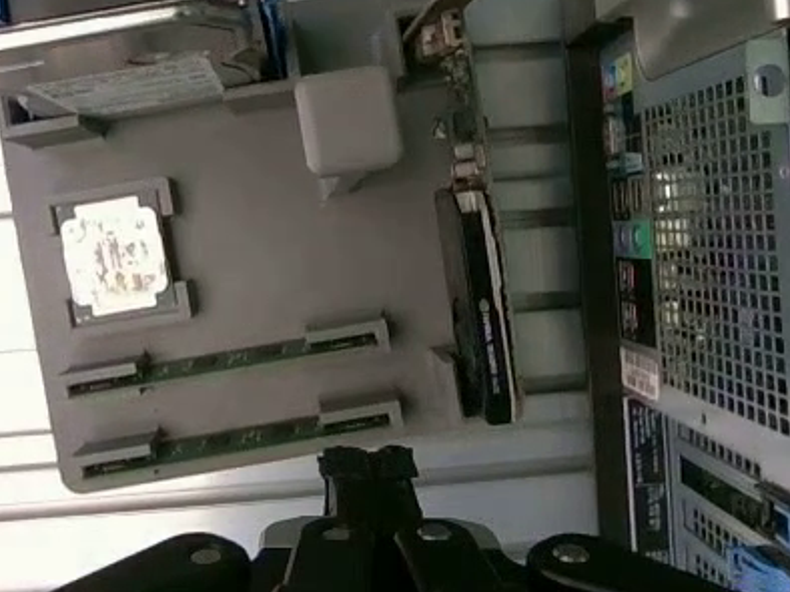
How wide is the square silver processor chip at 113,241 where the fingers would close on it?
My estimate is 4.4 centimetres.
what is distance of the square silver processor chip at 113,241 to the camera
Roughly 34.8 centimetres from the viewpoint.
